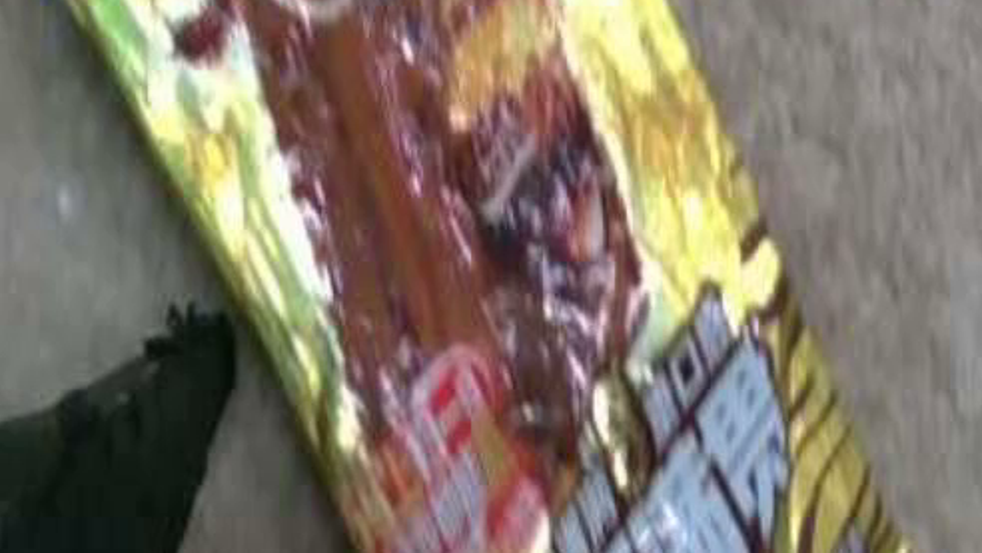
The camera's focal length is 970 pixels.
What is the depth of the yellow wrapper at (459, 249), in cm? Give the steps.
Physical span ≈ 6.9 cm
Edges: (260, 336), (728, 134)
Span in the image = √((728 − 260)² + (336 − 134)²) = 510 px
Depth = focal length × physical span ÷ span in the image = 970 × 6.9 ÷ 510 = 13.1 cm
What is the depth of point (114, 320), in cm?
10.6
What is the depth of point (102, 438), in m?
0.089
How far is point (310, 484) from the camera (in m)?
0.115
